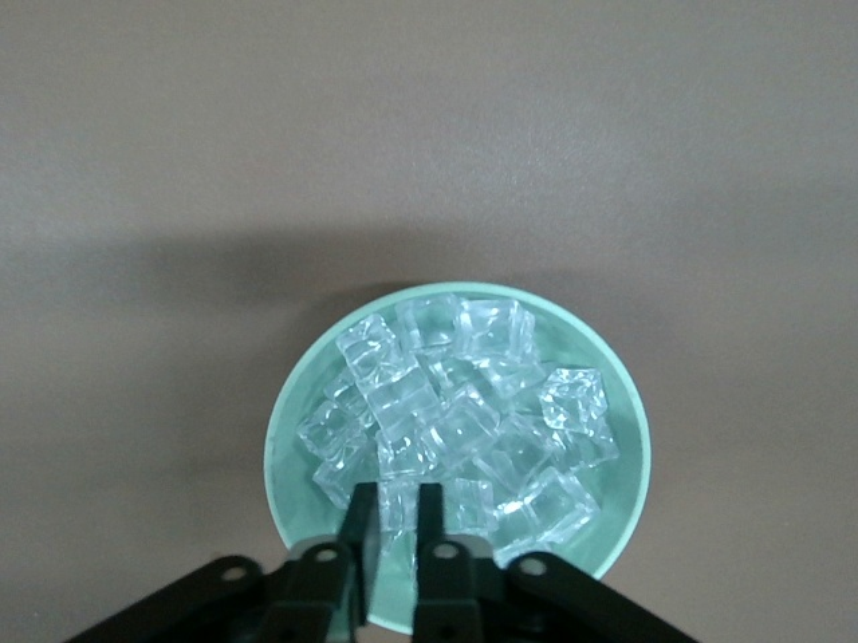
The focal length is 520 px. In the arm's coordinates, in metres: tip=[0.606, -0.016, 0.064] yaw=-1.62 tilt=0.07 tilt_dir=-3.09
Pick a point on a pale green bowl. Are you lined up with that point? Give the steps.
Pale green bowl: at (302, 512)
Going straight down, the gripper lands at: (401, 471)
Gap right in the picture ≈ -0.035 m
Gap up in the picture ≈ -0.013 m
Picture right, in the arm's axes = (cos(yaw), sin(yaw)) = (cos(-1.62), sin(-1.62)) = (-0.049, -0.999)
Picture up, in the arm's axes = (-sin(yaw), cos(yaw)) = (0.999, -0.049)
Move = gap right × picture right + gap up × picture up = -0.035 × (-0.049, -0.999) + (-0.013) × (0.999, -0.049) = (-0.011, 0.036) m
Goal = tip + move = (0.606, -0.016) + (-0.011, 0.036) = (0.595, 0.020) m
Length of the move = √((-0.011)² + 0.036²) = 0.038 m
Lined up (within 0.02 m)? 0.038 ≥ 0.02, so no
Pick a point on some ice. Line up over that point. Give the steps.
Ice: at (573, 401)
Going straight down, the gripper lands at: (401, 471)
Gap right in the picture ≈ 0.064 m
Gap up in the picture ≈ 0.024 m
Picture right, in the arm's axes = (cos(yaw), sin(yaw)) = (cos(-1.62), sin(-1.62)) = (-0.049, -0.999)
Picture up, in the arm's axes = (-sin(yaw), cos(yaw)) = (0.999, -0.049)
Move = gap right × picture right + gap up × picture up = 0.064 × (-0.049, -0.999) + 0.024 × (0.999, -0.049) = (0.021, -0.065) m
Goal = tip + move = (0.606, -0.016) + (0.021, -0.065) = (0.627, -0.081) m
Length of the move = √(0.021² + (-0.065)²) = 0.068 m
Lined up before the move (within 0.02 m)? 0.068 ≥ 0.02, so no
